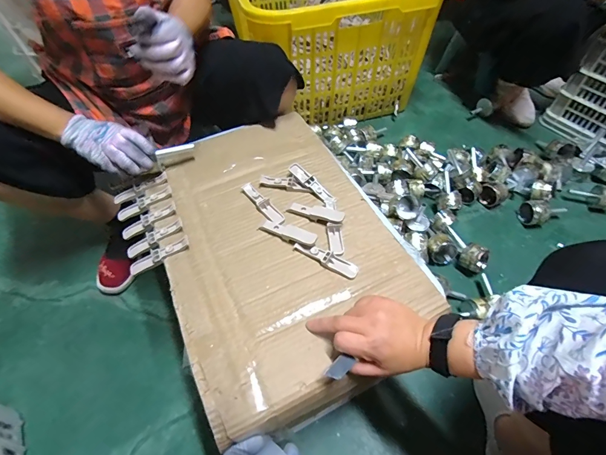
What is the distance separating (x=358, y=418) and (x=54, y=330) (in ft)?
2.245

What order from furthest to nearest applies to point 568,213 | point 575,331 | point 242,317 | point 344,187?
point 568,213 > point 344,187 > point 242,317 > point 575,331

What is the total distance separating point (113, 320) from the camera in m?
0.761

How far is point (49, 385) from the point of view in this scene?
0.682 metres

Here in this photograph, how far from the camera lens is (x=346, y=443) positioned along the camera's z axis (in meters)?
0.616

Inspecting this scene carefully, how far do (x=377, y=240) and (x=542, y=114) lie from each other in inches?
40.58

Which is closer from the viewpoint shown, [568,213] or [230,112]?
[230,112]

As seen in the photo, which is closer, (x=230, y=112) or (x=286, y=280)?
(x=286, y=280)

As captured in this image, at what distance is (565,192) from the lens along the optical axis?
936 mm

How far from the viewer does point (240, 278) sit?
481mm

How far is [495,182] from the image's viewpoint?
0.906 m

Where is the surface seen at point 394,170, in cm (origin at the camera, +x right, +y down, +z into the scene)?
(26.1, -16.1, 95.7)

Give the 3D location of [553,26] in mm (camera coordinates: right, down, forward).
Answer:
(694, -556, 933)

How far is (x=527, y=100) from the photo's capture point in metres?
1.150

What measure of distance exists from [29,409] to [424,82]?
1.510 m

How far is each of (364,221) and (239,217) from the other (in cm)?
20.4

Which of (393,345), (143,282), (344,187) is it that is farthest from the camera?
(143,282)

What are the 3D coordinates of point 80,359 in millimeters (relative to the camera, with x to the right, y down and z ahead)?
(-472, 280, 712)

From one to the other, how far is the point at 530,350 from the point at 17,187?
2.573 ft

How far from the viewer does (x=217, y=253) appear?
508 millimetres

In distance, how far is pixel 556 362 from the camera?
11.16 inches

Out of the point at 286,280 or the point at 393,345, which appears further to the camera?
the point at 286,280

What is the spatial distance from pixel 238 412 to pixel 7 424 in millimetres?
522
